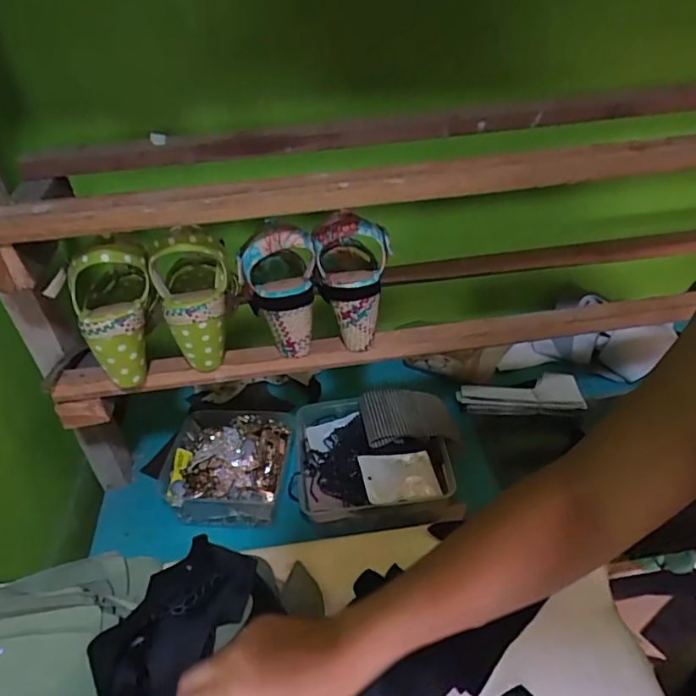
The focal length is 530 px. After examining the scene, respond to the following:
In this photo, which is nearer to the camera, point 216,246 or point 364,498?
point 216,246

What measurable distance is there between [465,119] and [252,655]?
58.3 cm

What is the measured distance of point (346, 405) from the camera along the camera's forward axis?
31.35 inches

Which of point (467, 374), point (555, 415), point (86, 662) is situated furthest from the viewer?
point (467, 374)

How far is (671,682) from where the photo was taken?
1.678 ft

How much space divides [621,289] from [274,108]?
742 millimetres

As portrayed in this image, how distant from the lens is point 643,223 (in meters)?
0.976

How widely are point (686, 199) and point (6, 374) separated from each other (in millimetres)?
1104

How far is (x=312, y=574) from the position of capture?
508 millimetres

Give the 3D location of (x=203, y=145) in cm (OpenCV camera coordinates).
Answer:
(-16.4, -23.0, 60.6)

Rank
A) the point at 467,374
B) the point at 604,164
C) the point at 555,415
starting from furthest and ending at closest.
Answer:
the point at 467,374 > the point at 555,415 > the point at 604,164

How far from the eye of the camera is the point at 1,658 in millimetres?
403

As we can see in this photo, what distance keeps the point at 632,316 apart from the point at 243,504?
0.529 metres

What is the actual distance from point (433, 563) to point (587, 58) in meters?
0.613

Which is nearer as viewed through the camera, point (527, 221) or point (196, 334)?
point (196, 334)

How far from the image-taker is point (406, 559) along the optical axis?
51.5 centimetres

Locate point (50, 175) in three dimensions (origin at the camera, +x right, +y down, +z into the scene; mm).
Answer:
(-346, -200, 622)

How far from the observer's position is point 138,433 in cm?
88.7

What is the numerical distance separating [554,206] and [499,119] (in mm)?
324

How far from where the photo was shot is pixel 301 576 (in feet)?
1.656

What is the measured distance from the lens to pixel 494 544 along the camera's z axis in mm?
363

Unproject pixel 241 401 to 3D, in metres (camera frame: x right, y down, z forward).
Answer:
(-0.182, 0.092, 0.914)

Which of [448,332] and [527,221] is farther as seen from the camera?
[527,221]
